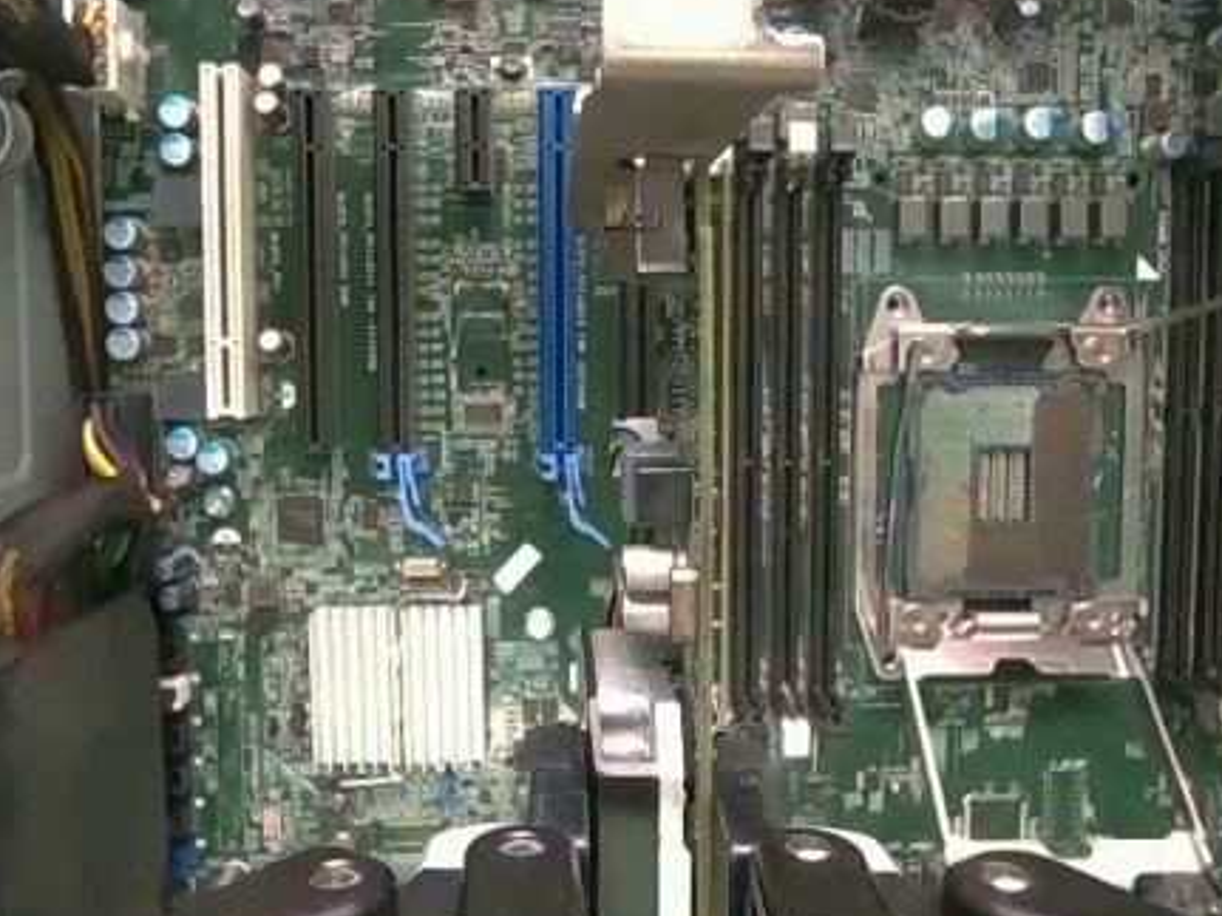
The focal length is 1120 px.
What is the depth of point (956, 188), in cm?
28.7
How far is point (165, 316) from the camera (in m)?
0.282
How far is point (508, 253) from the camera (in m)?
0.286
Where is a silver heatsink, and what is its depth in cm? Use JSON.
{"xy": [398, 679], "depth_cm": 28.8}
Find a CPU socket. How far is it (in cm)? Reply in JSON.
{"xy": [1007, 477], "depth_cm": 29.2}
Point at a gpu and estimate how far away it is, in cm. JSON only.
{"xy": [673, 752], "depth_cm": 13.5}
